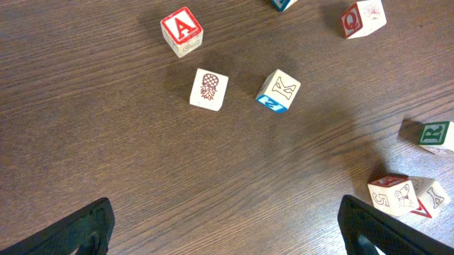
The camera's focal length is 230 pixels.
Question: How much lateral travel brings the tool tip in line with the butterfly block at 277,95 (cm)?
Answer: Around 4.9 cm right.

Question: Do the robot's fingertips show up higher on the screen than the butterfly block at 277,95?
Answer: No.

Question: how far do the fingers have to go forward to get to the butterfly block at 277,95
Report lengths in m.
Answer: About 0.149 m along the axis.

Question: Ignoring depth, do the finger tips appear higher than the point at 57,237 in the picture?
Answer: Yes.

